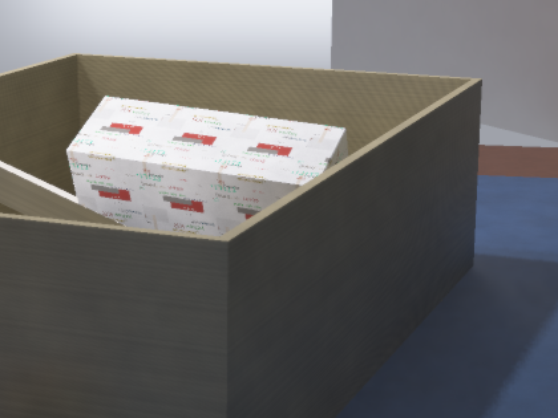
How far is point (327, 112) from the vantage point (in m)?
1.411

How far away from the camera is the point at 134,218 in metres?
1.157

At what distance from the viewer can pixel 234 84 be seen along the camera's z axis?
1.437 metres

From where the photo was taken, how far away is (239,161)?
1105 millimetres

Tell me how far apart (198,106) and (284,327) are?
1.862ft

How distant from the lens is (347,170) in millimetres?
1007

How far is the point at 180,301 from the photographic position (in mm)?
833

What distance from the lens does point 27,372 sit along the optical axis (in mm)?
876

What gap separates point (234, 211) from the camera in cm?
111.7

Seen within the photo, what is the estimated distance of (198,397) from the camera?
0.842 metres

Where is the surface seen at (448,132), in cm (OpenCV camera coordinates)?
(13.7, -6.2, 126.2)

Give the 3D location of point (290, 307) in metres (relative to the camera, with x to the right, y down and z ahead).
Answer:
(0.007, 0.059, 0.923)

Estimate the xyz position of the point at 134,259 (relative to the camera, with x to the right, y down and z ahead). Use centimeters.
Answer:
(-7.8, 2.7, 83.6)
